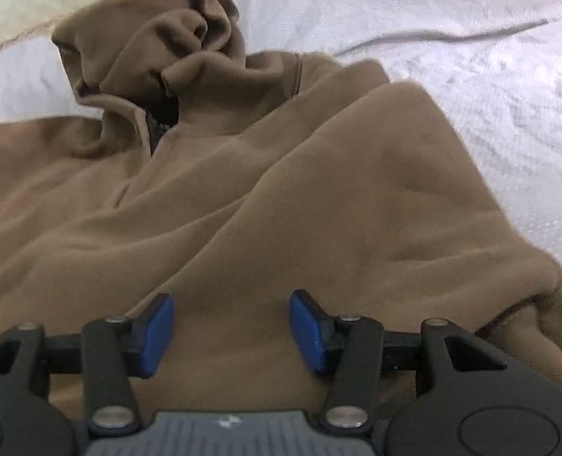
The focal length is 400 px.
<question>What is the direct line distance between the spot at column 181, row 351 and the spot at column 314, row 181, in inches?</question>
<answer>Somewhere around 3.6in.</answer>
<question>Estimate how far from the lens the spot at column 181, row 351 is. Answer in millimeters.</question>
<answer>About 142mm.</answer>
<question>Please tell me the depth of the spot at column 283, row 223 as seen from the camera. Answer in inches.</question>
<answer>About 6.3in.</answer>
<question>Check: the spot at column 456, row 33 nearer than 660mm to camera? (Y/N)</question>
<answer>Y</answer>
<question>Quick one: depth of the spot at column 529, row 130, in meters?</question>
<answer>Approximately 0.307m.</answer>
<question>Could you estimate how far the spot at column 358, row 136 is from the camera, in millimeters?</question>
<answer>192mm or so.</answer>
